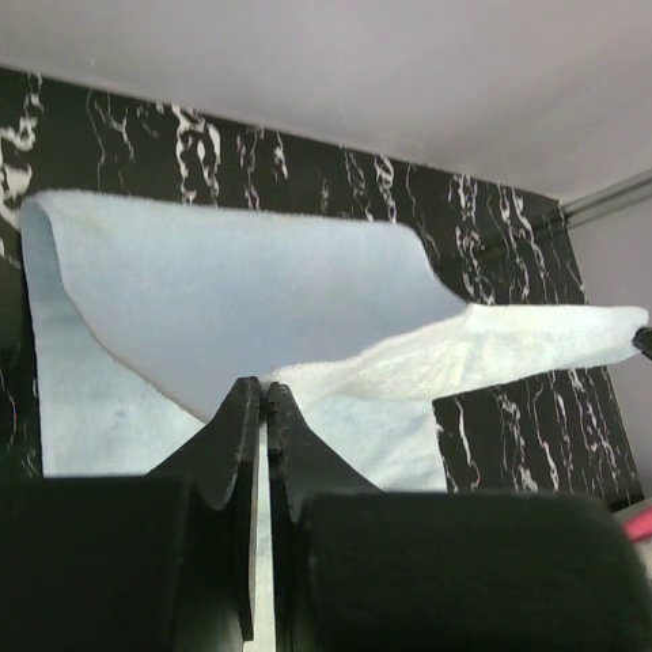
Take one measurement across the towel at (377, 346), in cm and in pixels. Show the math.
Real span ≈ 36.8 cm
Edges: (35, 332), (625, 357)
Apparent span = √((625 − 35)² + (357 − 332)²) = 591 px
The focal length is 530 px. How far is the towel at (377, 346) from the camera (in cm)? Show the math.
Distance = focal length × real span / apparent span = 530 × 36.8 / 591 = 33.0 cm
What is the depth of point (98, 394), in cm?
31.3
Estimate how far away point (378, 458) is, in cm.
43.0
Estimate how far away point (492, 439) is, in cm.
52.6
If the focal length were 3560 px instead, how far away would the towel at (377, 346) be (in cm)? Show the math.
Distance = focal length × real span / apparent span = 3560 × 36.8 / 591 = 221.7 cm
